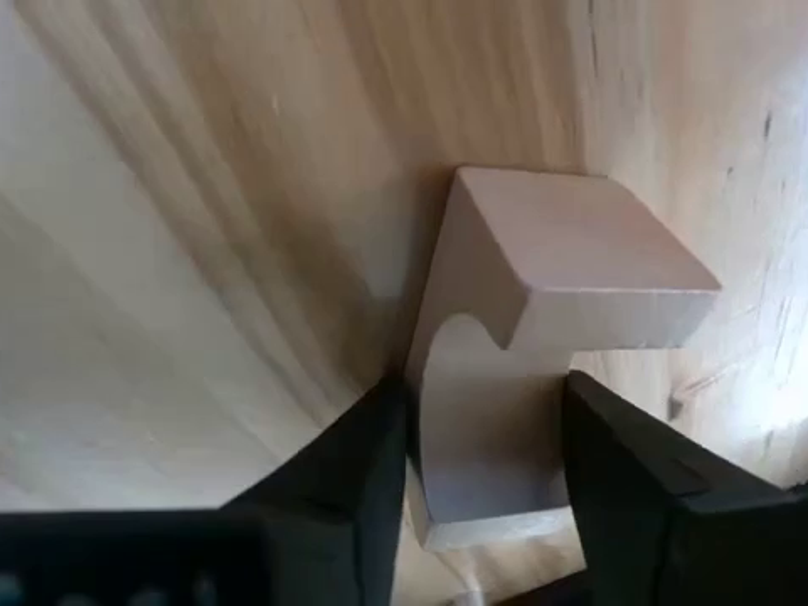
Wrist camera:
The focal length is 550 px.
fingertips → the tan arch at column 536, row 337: 44 millimeters.
